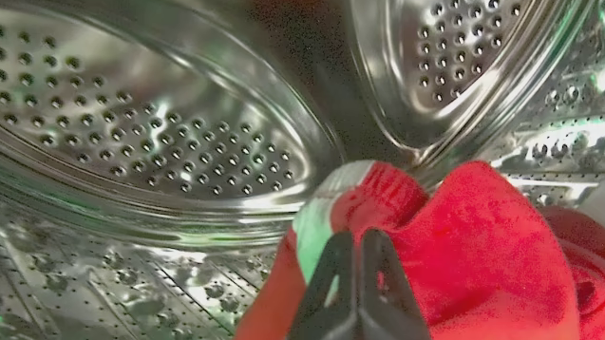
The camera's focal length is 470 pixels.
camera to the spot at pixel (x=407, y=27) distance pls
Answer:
About 0.379 m
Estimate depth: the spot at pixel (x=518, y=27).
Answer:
About 0.380 m
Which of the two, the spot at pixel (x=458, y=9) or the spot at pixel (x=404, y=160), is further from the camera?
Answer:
The spot at pixel (x=404, y=160)
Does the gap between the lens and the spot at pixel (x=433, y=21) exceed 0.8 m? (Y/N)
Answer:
N
